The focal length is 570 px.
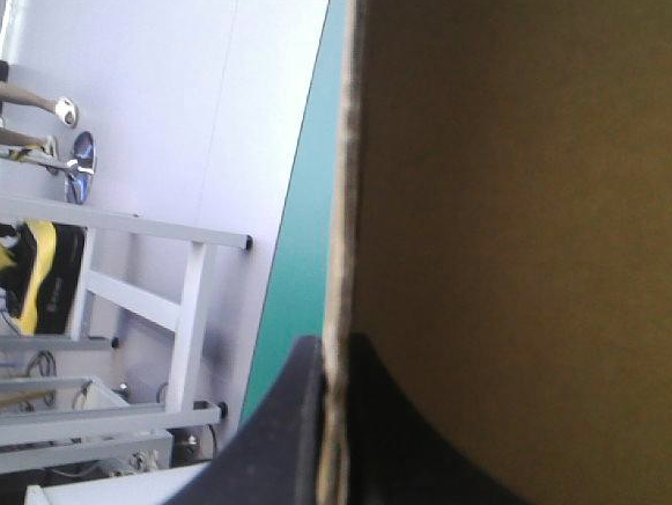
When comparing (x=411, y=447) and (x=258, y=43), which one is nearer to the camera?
(x=411, y=447)

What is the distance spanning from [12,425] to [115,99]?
6.702ft

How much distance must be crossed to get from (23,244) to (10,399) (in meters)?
1.027

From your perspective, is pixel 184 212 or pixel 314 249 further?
pixel 184 212

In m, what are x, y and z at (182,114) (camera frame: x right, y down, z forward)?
(-0.689, -0.621, 2.533)

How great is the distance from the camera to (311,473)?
2.87 inches

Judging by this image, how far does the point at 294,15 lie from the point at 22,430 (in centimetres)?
156.1

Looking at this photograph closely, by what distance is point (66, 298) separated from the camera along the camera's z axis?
3385 mm

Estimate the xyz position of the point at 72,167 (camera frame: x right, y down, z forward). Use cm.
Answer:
(-160.2, -51.9, 345.6)

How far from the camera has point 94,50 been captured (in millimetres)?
3461

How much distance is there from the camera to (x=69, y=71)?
375.7cm

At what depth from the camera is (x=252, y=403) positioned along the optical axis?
45.8 centimetres

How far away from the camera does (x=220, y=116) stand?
2.281 metres

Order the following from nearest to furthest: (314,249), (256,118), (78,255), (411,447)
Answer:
(411,447) → (314,249) → (256,118) → (78,255)

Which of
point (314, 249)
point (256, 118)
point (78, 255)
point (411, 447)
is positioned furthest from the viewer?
point (78, 255)

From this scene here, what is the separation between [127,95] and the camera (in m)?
3.021

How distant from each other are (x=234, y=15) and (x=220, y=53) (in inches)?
6.34

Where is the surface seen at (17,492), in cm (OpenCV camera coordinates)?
(-125.0, 94.3, 229.7)

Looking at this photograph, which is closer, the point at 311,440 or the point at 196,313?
the point at 311,440

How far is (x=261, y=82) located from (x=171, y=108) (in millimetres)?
725

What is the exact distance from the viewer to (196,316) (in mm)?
2118

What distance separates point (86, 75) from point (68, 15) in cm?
73.5

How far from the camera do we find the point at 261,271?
1.985 m
